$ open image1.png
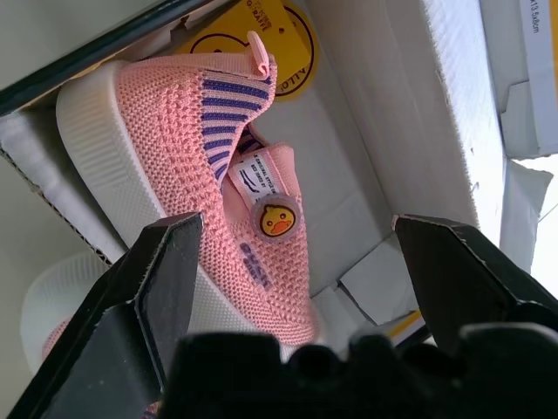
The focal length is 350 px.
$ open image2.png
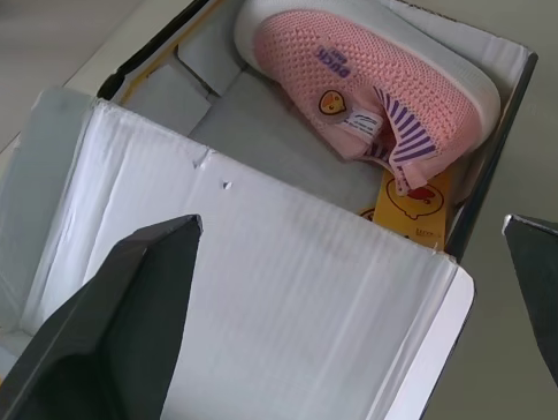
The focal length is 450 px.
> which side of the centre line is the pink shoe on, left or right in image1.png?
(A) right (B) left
B
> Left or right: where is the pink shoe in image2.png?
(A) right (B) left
A
